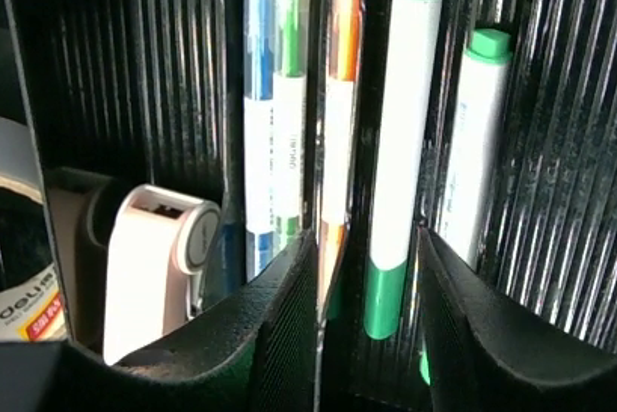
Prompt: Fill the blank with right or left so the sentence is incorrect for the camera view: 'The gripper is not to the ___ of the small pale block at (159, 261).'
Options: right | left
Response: right

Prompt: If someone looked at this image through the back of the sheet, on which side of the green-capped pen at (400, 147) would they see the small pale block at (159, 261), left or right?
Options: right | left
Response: right

